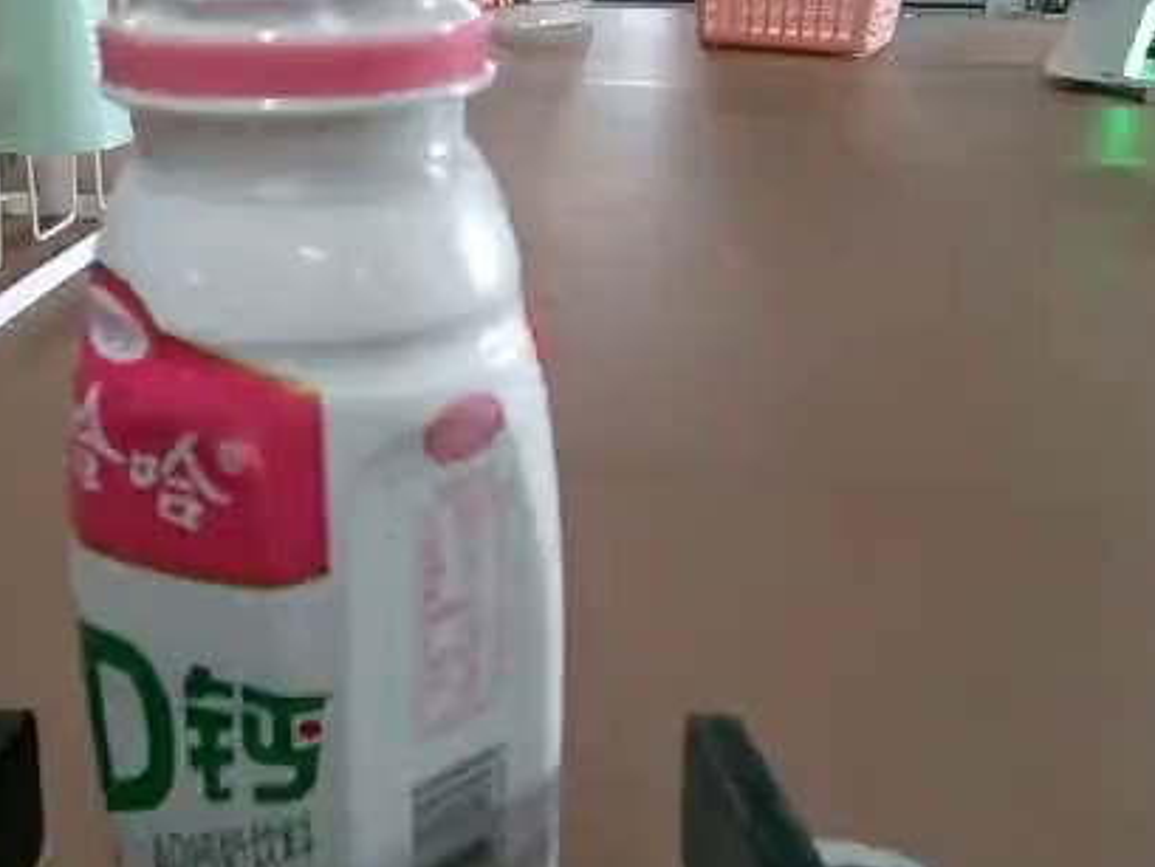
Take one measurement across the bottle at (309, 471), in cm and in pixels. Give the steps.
Real size ~ 5.3 cm
Edge pixels: (72, 483), (552, 460)
Size in pixels = sqrt((552 - 72)**2 + (483 - 460)**2) = 481 px
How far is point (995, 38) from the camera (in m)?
1.504
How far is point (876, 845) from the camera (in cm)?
24.6
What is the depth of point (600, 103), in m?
1.066
